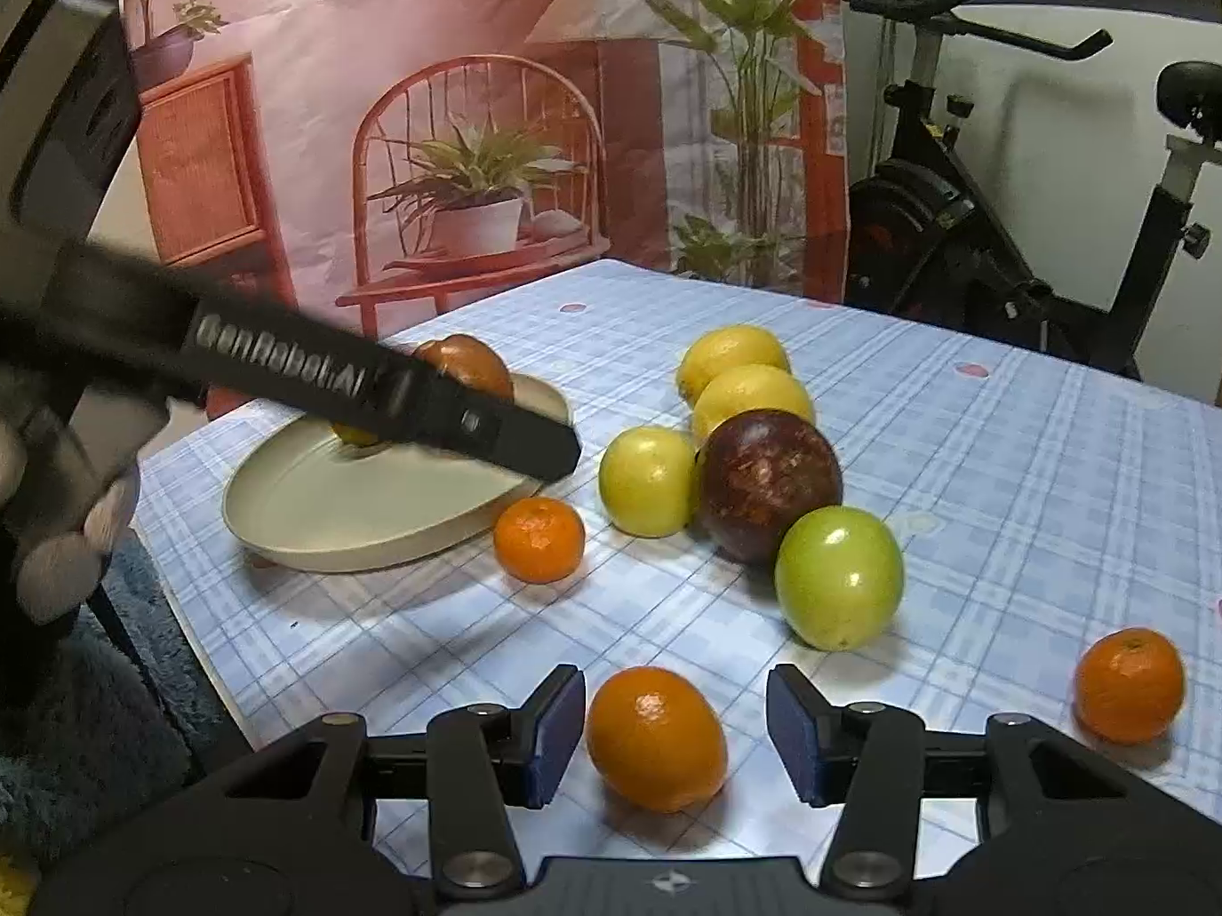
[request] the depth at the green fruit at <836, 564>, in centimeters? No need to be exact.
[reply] approx. 21 centimeters
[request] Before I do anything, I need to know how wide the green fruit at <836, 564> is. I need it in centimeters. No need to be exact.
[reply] approx. 4 centimeters
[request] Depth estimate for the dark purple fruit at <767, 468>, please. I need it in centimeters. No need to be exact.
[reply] approx. 24 centimeters
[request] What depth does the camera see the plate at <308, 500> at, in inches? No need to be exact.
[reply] approx. 13 inches
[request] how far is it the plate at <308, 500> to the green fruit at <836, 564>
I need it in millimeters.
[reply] approx. 269 millimeters
